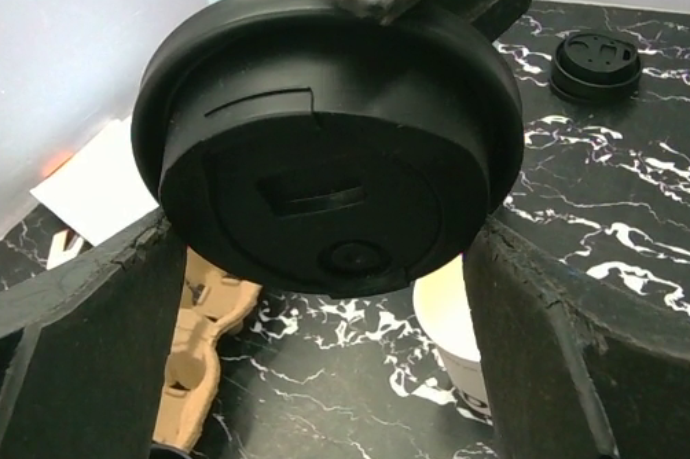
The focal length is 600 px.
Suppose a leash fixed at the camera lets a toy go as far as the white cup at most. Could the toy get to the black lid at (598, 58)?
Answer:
No
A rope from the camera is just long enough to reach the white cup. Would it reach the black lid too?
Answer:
No
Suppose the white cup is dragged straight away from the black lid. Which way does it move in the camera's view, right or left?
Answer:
Left
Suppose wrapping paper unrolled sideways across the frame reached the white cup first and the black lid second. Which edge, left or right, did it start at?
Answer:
Left
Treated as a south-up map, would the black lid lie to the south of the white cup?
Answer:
Yes
